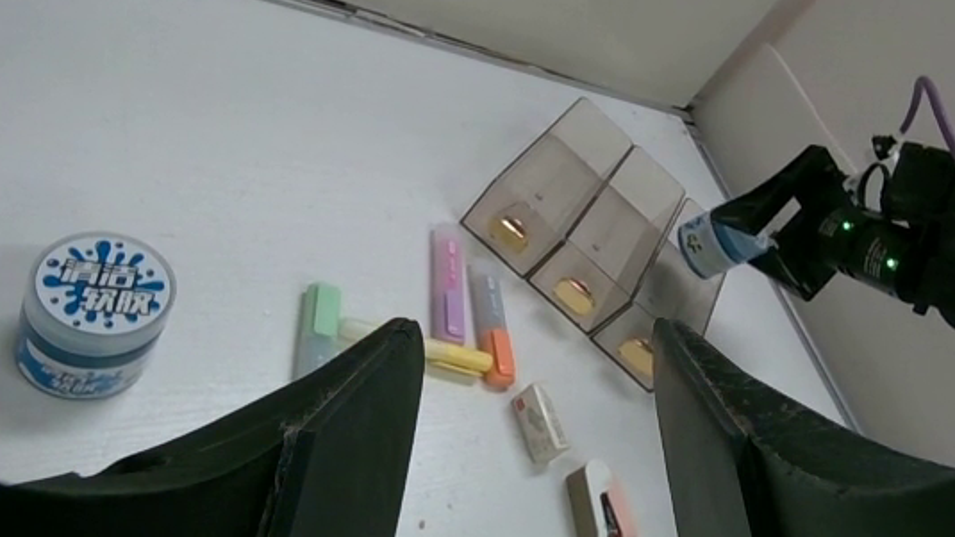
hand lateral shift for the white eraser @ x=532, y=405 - 1.7cm to the left.
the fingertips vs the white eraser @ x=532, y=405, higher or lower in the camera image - Higher.
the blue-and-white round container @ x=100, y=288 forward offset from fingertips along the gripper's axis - 12.4cm.
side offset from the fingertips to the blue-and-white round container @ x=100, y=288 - 22.5cm to the left.
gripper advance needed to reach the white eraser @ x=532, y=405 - 16.3cm.
